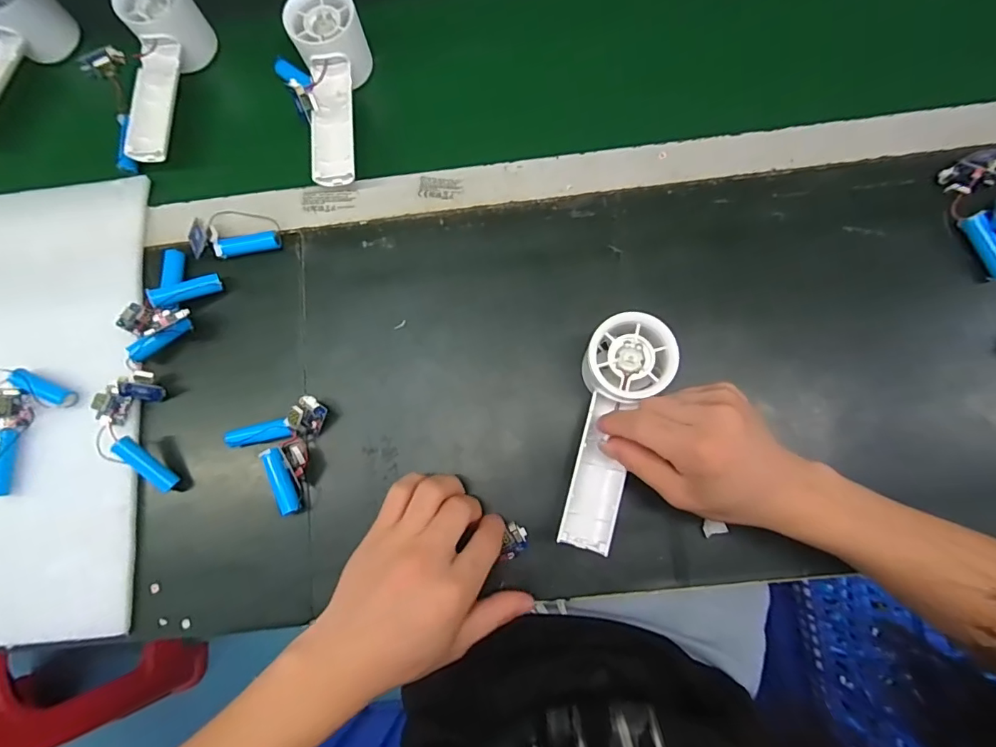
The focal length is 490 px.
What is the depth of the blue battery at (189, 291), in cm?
38.2
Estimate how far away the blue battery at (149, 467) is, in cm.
36.5
